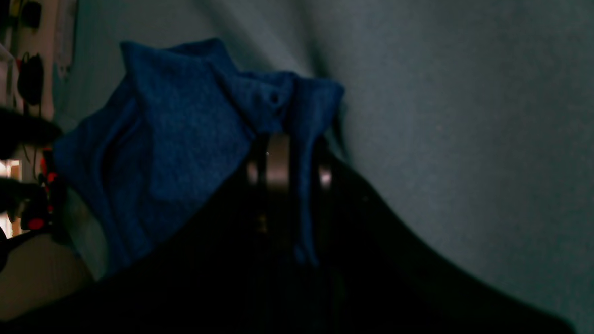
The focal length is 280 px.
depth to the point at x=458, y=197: 9.2 cm
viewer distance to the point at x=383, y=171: 10.8 cm
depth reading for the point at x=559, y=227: 7.7 cm
